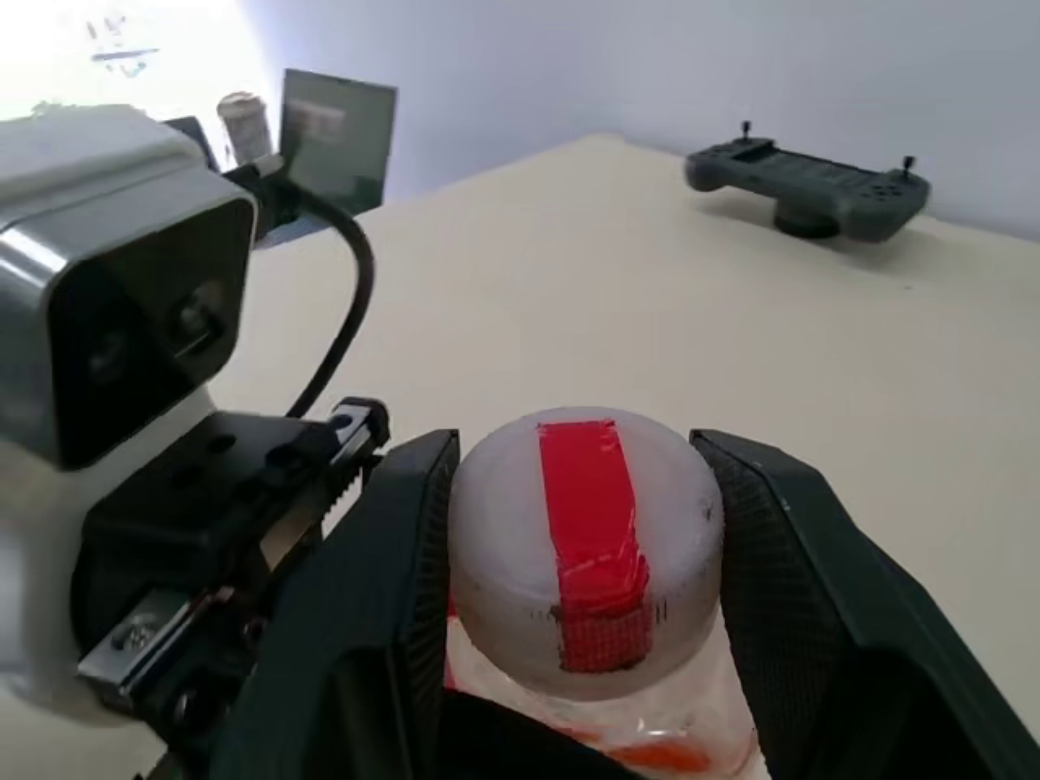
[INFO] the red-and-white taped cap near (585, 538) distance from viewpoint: 3.1 inches.
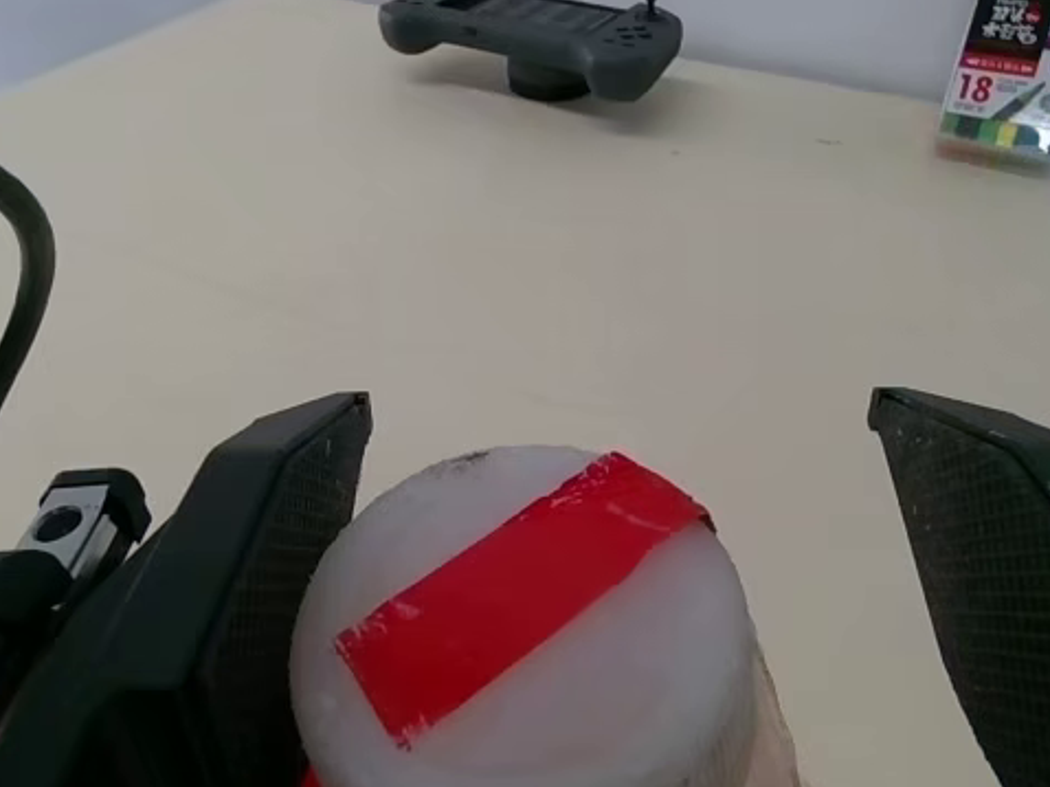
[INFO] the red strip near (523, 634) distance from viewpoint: 2.8 inches.
